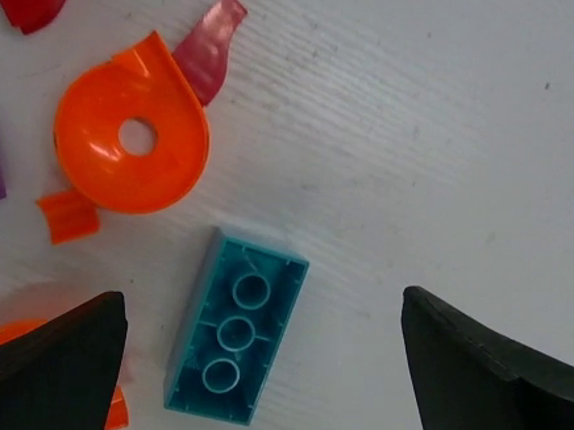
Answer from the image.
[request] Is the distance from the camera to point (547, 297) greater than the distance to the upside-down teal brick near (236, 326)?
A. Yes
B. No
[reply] A. Yes
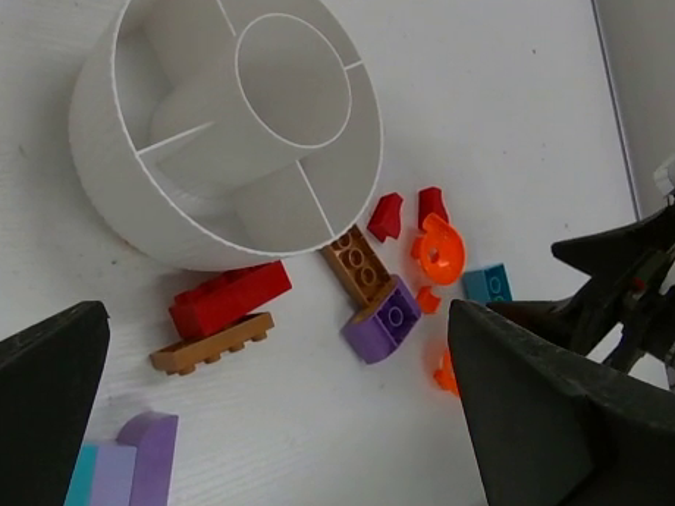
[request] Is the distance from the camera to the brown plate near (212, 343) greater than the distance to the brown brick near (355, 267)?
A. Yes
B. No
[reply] B. No
